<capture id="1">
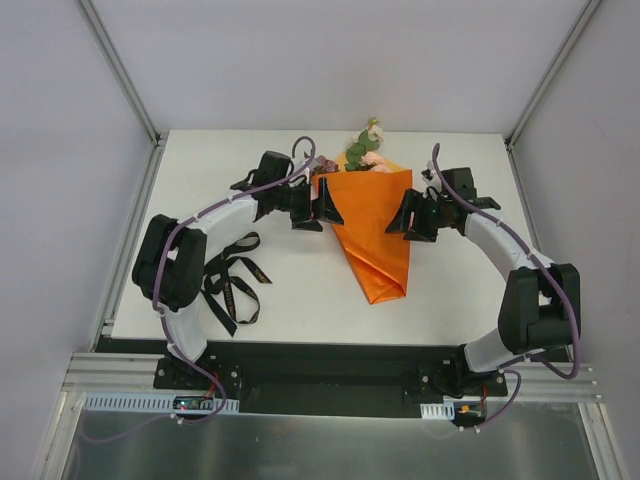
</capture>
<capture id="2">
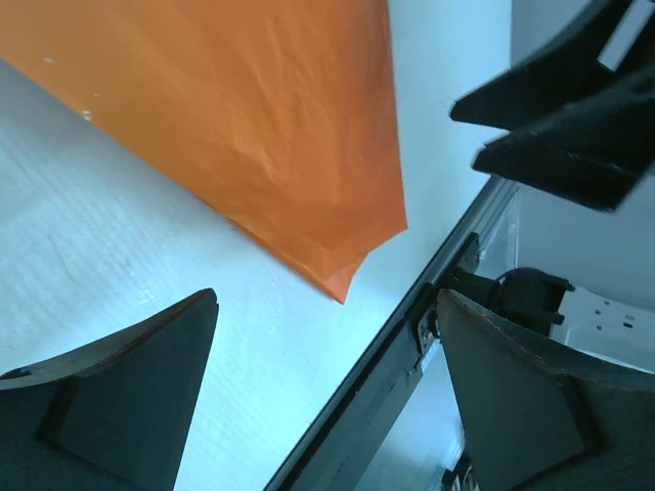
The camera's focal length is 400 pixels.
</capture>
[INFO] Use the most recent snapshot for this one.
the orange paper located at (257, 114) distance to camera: 25.0 cm.
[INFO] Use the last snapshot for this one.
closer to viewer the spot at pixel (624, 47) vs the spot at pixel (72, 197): The spot at pixel (72, 197).
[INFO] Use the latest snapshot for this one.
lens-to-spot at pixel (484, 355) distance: 10.3 cm.
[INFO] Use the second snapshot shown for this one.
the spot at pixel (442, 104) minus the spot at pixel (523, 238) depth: -38.3 cm.
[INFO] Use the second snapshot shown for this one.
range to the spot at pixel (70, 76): 17.1 cm.
